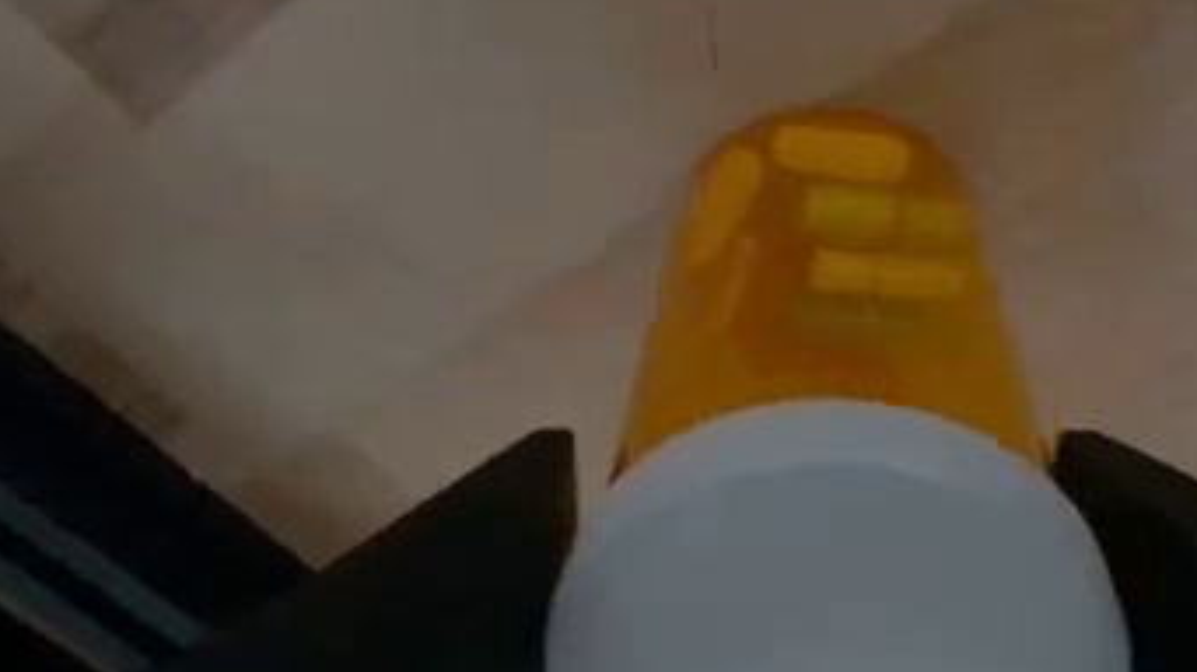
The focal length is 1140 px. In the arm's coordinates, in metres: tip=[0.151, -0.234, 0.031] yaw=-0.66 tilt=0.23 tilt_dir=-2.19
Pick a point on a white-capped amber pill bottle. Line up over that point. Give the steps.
White-capped amber pill bottle: at (838, 523)
Spot straight below the gripper: (829, 488)
Offset right in the picture: about -0.002 m
Offset up in the picture: about 0.019 m, after correcting for the viewing angle (in raw pixels, the point is below the landing spot)
Picture right, in the arm's axes = (cos(yaw), sin(yaw)) = (cos(-0.66), sin(-0.66)) = (0.790, -0.613)
Picture up, in the arm's axes = (-sin(yaw), cos(yaw)) = (0.613, 0.790)
Move = offset right * picture right + offset up * picture up = -0.002 * (0.790, -0.613) + 0.019 * (0.613, 0.790) = (0.010, 0.016) m
New position = tip + move = (0.151, -0.234) + (0.010, 0.016) = (0.161, -0.218) m
Distance to move = sqrt(0.010^2 + 0.016^2) = 0.019 m
Lined up before the move (within 0.02 m)? 0.019 < 0.02, so yes
